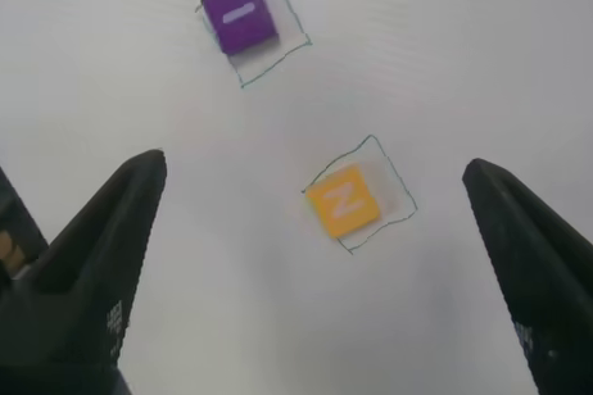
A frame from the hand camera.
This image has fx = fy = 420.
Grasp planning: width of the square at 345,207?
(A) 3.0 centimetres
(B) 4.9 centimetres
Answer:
A
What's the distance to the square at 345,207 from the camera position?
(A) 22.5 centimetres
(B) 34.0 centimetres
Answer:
A
